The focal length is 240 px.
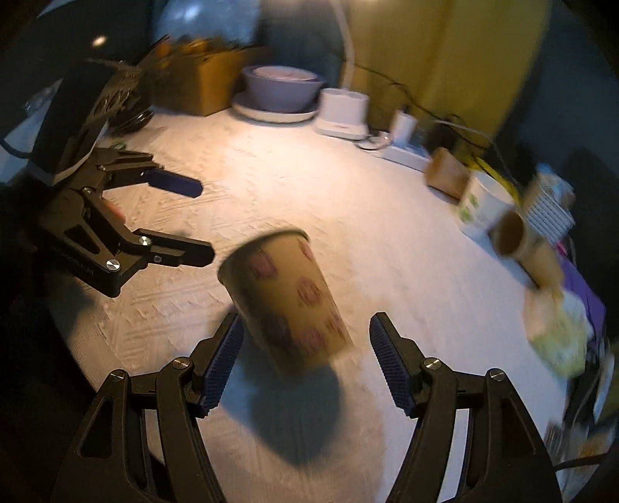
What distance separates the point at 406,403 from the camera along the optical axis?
0.225 feet

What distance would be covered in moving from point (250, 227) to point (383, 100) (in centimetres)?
35.9

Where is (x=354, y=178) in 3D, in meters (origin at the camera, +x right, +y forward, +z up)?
(0.069, 0.322, 0.106)

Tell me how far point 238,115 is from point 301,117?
0.126 m

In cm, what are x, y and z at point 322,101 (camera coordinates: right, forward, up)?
(3.2, 39.2, 29.4)

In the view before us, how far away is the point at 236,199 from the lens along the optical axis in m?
0.260

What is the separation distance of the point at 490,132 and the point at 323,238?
39.3 centimetres

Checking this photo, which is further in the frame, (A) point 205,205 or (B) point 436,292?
(A) point 205,205

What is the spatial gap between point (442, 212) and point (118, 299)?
421mm

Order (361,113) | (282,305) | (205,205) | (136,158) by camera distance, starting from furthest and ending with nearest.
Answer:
(361,113)
(205,205)
(136,158)
(282,305)

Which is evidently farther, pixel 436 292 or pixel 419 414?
pixel 436 292

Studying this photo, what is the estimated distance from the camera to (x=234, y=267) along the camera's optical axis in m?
0.134

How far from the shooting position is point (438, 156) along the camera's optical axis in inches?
12.73

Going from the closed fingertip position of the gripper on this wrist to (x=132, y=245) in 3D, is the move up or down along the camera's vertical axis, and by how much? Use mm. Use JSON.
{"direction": "up", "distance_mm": 41}

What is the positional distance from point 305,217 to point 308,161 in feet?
0.385

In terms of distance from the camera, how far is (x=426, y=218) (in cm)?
29.7

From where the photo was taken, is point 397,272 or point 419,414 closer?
point 419,414

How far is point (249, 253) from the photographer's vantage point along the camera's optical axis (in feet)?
0.433

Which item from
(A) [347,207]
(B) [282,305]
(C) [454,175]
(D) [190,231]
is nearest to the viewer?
(B) [282,305]

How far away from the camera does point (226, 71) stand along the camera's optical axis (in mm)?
340

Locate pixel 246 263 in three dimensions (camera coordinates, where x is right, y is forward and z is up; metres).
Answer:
(-0.034, 0.132, -0.005)

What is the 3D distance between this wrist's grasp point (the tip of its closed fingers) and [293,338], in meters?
0.014

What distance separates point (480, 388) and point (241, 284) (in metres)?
0.130

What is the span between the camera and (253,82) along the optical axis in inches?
13.61

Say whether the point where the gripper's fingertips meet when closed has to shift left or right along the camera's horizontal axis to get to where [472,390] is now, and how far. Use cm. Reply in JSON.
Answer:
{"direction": "right", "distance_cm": 6.1}

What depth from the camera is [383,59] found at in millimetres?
313

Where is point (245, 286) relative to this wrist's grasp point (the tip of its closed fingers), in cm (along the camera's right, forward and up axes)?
(-3.5, 0.3, 1.8)
